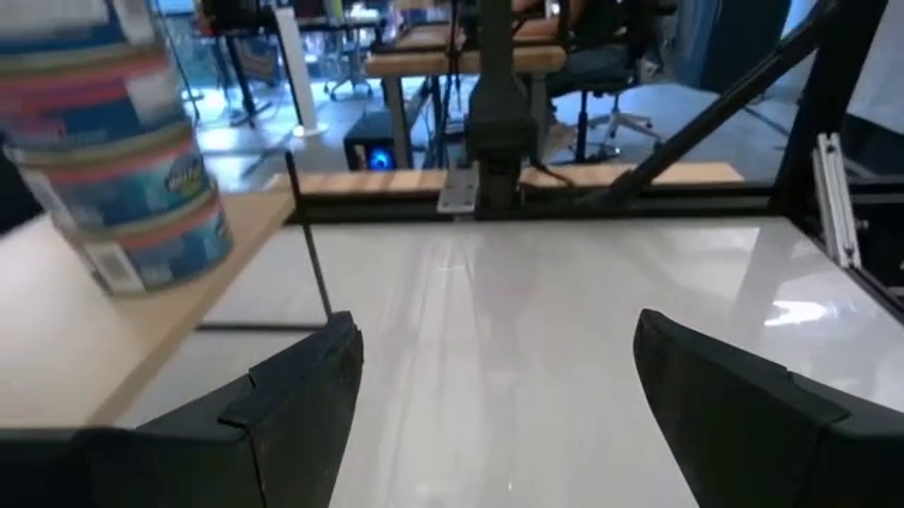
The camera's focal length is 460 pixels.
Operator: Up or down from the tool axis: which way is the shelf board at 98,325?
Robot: down
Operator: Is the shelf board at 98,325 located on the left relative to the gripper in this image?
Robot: Yes
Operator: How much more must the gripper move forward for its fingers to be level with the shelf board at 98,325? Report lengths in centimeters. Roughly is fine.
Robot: 12
